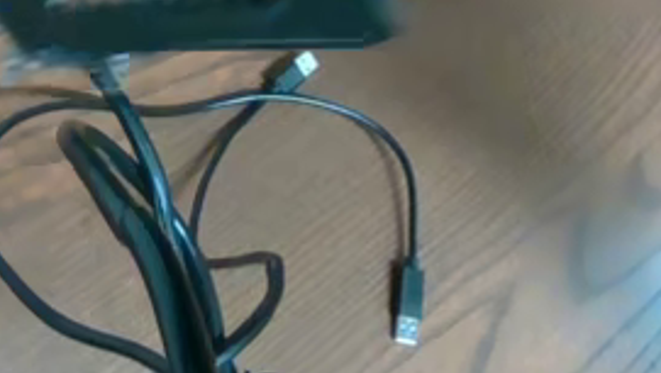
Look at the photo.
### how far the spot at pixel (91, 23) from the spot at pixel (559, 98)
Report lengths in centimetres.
approx. 44.9cm

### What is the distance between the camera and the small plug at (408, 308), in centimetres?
approx. 43.7cm

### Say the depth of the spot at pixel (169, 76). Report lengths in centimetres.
approx. 41.0cm

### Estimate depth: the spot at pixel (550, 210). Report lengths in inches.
approx. 20.3in

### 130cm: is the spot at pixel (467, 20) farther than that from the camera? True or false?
false

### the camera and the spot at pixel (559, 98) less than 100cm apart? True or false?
true

